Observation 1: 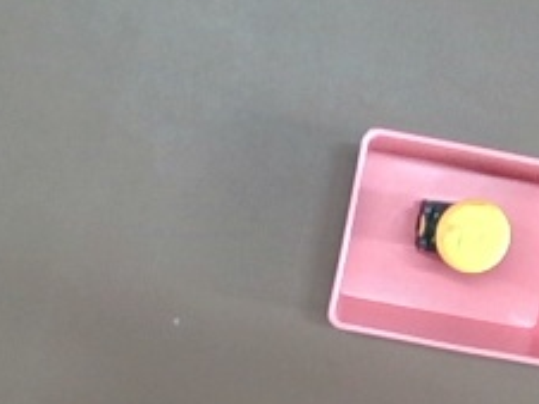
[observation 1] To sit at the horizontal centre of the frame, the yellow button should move left.
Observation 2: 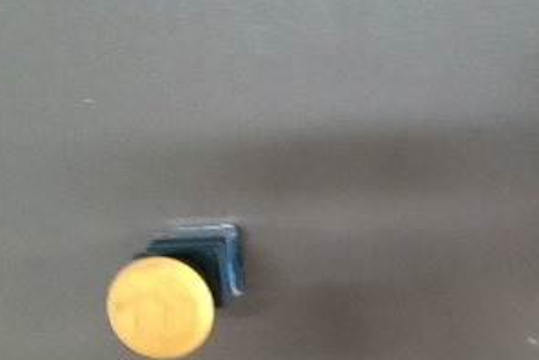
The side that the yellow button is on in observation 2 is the left.
